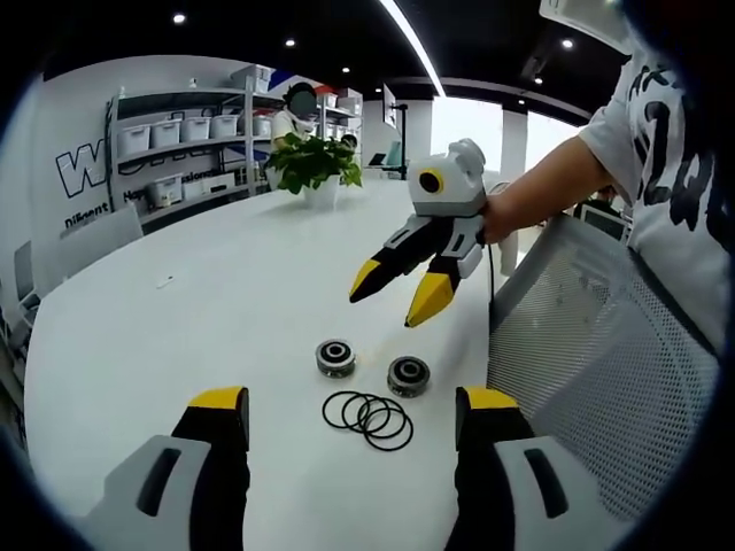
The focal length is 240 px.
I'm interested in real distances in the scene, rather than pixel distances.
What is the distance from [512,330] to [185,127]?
8.279ft

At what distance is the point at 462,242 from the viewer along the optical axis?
0.206m

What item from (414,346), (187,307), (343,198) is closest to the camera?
(414,346)

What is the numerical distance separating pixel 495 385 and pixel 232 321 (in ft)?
1.192

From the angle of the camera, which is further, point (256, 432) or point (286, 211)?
point (286, 211)

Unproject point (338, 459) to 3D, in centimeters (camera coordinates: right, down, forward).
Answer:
(-2.0, 14.6, 15.8)

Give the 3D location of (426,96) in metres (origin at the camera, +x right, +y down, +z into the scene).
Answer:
(1.422, -4.106, 4.186)

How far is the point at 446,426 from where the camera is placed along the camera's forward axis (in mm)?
184

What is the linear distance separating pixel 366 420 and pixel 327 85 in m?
4.978

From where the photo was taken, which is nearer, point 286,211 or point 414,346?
point 414,346

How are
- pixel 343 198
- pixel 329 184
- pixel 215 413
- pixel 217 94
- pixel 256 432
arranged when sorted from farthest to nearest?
pixel 217 94 → pixel 343 198 → pixel 329 184 → pixel 256 432 → pixel 215 413

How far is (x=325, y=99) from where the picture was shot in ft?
9.615

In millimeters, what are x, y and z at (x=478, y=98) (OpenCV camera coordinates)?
(2485, -3931, 3716)

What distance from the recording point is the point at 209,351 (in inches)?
9.96

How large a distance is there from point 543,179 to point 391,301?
0.933 feet

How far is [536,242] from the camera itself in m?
0.303

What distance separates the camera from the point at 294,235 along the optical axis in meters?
0.618

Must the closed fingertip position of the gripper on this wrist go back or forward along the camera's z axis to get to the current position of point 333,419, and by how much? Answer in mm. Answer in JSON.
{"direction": "forward", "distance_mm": 78}

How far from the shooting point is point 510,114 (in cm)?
362.1

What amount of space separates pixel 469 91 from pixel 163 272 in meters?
5.766

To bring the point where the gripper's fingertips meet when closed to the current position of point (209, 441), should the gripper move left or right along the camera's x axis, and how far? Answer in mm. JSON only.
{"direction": "left", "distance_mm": 57}

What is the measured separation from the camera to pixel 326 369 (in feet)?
0.765

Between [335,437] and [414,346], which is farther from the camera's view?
[414,346]

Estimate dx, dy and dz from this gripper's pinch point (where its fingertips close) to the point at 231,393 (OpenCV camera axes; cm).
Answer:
(-6.3, -0.8, -2.6)

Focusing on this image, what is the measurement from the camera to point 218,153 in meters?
2.262

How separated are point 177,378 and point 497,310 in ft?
1.529

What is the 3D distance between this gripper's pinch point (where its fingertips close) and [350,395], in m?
0.117
